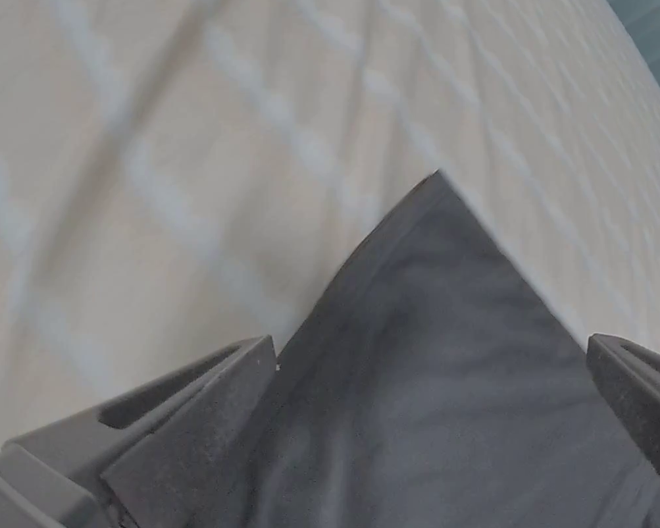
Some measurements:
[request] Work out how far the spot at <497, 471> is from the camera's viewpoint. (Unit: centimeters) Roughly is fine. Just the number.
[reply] 20
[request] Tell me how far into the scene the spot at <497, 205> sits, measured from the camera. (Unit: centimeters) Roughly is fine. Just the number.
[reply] 24
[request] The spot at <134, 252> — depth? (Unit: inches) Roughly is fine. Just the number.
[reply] 6
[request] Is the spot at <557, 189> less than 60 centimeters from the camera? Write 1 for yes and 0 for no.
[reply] 1
